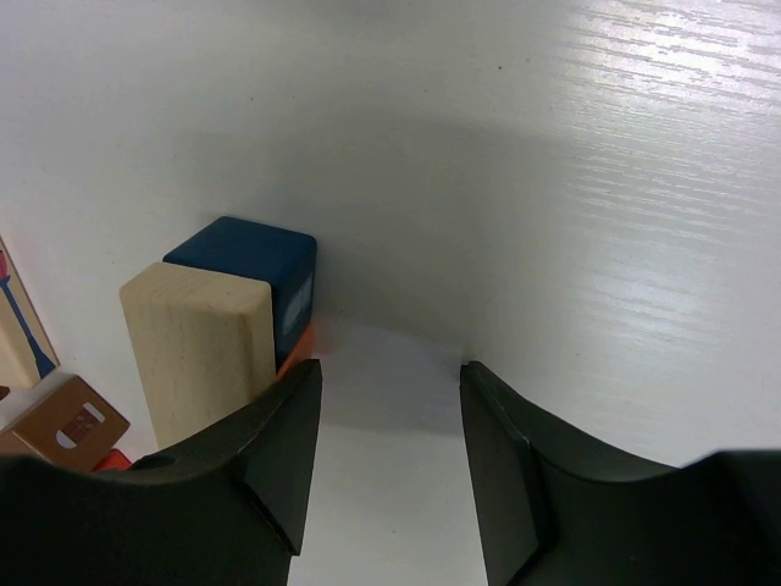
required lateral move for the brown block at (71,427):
left
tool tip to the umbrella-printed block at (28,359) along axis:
16 mm
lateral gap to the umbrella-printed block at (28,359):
131 mm to the left
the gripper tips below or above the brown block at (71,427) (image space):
above
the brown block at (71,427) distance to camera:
181 mm
